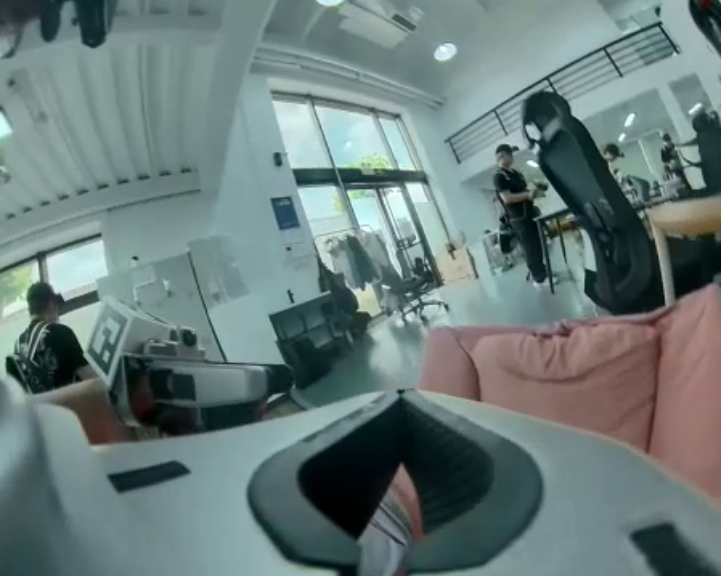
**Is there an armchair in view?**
Yep

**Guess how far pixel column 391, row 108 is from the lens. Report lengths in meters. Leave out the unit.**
4.97

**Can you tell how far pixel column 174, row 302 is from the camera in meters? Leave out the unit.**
1.94

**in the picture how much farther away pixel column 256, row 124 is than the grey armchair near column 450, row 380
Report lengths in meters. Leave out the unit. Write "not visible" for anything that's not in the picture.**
not visible

